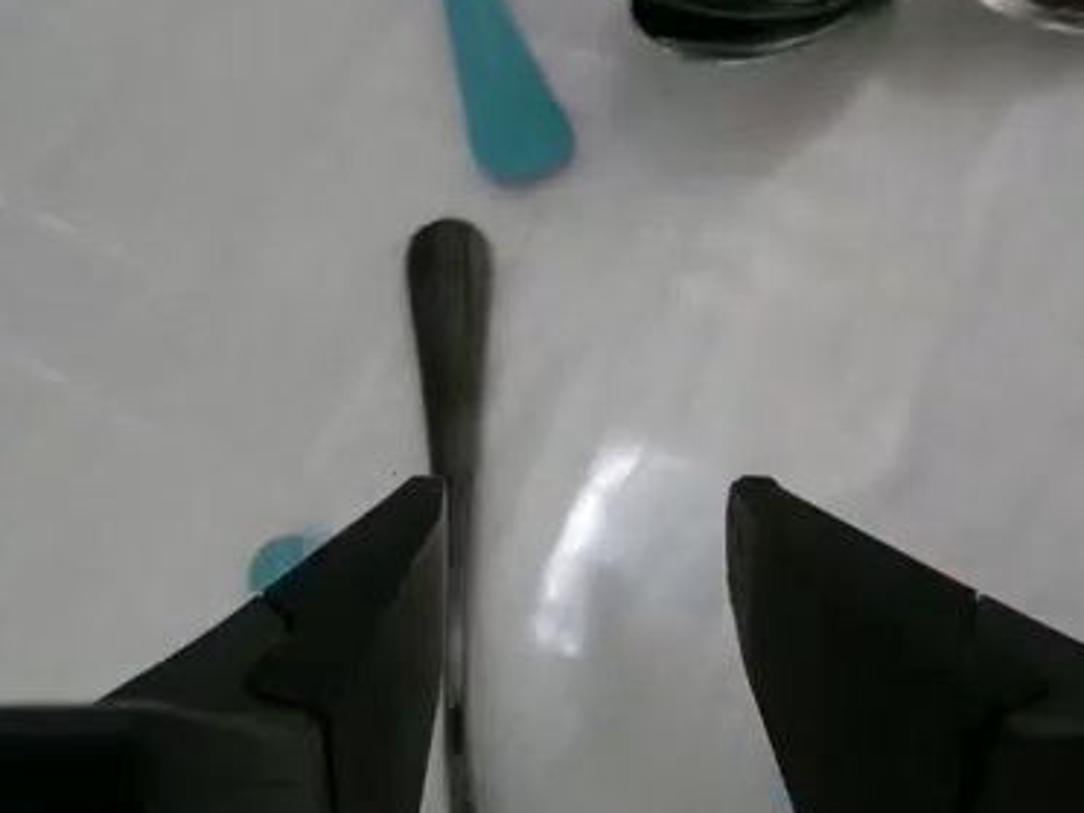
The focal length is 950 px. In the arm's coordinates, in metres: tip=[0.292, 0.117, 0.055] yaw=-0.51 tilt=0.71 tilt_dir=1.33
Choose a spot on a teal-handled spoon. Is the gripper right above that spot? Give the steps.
Teal-handled spoon: pixel (520, 126)
Spot straight below the gripper: (636, 571)
Offset right in the image ≈ -0.018 m
Offset up in the image ≈ 0.088 m
Image right, in the arm's axes = (cos(yaw), sin(yaw)) = (cos(-0.51), sin(-0.51)) = (0.873, -0.488)
Image up, in the arm's axes = (-sin(yaw), cos(yaw)) = (0.488, 0.873)
Move = offset right × image right + offset up × image up = -0.018 × (0.873, -0.488) + 0.088 × (0.488, 0.873) = (0.027, 0.086) m
Goal = tip + move = (0.292, 0.117) + (0.027, 0.086) = (0.319, 0.203) m
Length of the move = √(0.027² + 0.086²) = 0.090 m
Lined up (within 0.02 m)? 0.090 ≥ 0.02, so no
